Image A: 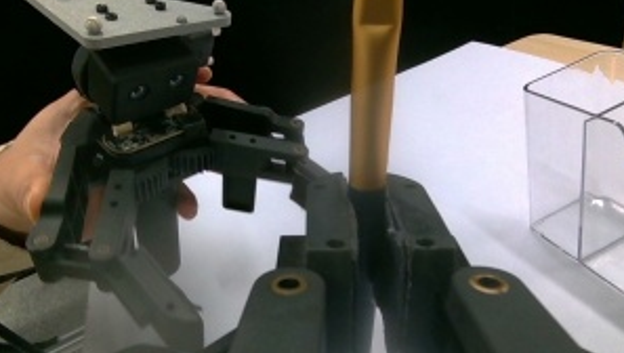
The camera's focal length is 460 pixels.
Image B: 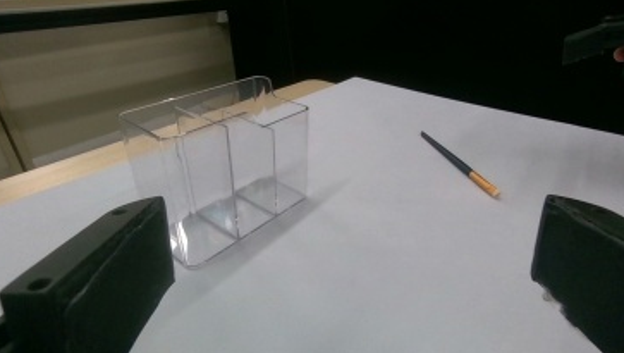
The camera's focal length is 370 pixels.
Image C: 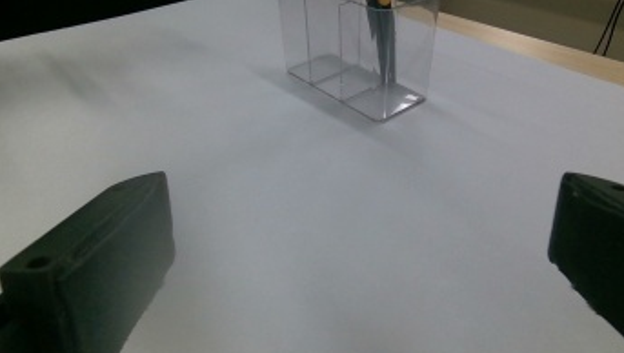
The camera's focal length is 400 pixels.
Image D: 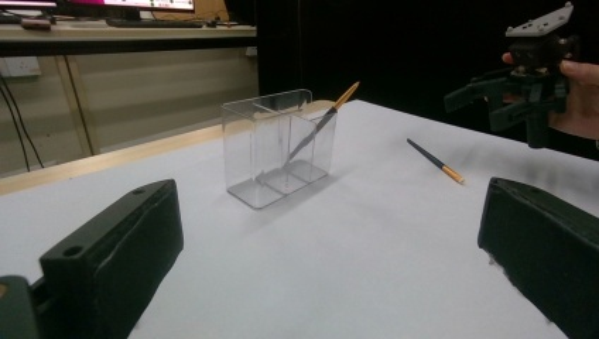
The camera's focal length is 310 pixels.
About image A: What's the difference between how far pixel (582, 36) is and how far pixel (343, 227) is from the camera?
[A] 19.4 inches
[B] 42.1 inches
B
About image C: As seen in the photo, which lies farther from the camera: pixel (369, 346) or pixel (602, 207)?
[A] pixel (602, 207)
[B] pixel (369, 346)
B
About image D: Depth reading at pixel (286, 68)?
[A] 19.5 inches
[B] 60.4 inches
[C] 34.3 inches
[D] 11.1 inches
B
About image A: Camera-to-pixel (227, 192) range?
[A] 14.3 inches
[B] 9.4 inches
B
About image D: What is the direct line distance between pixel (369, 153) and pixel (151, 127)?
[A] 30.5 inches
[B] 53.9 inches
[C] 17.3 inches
B
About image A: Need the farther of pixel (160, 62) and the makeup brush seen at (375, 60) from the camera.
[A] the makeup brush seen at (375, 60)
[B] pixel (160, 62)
B
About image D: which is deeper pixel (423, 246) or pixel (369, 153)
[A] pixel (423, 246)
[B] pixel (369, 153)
B
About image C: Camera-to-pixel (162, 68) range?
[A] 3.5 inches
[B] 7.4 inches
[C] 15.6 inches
C
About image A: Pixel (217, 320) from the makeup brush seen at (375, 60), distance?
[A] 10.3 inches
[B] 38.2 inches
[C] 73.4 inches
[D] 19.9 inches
A
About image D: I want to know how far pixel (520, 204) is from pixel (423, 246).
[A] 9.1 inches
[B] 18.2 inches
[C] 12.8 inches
A
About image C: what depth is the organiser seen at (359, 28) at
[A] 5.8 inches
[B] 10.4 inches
B
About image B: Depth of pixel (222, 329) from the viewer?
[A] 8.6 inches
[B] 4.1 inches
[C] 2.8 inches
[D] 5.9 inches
A
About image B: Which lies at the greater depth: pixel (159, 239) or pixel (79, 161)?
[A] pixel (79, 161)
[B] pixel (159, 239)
A
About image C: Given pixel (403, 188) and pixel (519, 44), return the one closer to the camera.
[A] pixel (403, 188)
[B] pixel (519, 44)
A
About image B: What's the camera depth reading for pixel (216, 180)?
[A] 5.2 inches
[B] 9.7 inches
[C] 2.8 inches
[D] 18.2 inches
B
